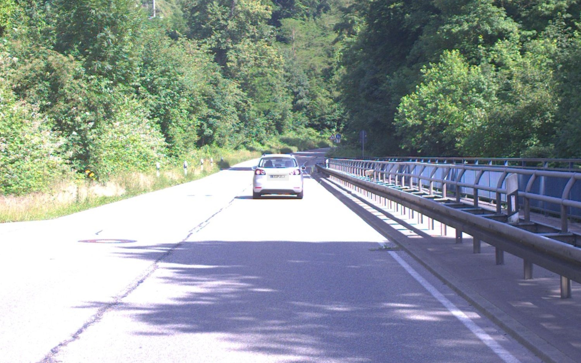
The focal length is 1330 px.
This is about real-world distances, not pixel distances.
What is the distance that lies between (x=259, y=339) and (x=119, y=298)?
124 inches

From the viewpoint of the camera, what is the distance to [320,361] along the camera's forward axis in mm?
8768

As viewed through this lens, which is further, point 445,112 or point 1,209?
point 445,112

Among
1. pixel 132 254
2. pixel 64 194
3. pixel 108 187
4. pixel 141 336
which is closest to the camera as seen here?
pixel 141 336

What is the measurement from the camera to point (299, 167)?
44.4 m

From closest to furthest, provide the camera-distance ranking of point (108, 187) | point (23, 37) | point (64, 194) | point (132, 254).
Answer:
1. point (132, 254)
2. point (64, 194)
3. point (108, 187)
4. point (23, 37)

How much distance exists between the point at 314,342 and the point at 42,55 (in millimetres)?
38635

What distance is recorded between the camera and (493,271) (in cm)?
1450

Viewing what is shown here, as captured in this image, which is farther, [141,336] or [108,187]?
[108,187]

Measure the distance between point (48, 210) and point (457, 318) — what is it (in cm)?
2183

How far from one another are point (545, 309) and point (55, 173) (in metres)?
26.7

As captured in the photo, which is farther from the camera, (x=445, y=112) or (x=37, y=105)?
(x=445, y=112)

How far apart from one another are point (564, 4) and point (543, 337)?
224 feet

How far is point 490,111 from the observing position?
211ft

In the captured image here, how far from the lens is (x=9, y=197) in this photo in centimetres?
3042

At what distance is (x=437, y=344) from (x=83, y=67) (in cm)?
3535

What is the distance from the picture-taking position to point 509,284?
42.8ft

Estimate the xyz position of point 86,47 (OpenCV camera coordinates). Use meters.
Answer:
(-7.00, -4.57, 45.49)

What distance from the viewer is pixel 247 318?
10.9 metres

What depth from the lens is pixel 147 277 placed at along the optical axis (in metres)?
14.5

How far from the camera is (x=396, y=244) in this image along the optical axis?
20.2 meters

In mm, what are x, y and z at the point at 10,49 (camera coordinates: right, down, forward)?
(-9269, -4335, 43888)

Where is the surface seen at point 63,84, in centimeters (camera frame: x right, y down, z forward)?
(-767, -324, 4483)
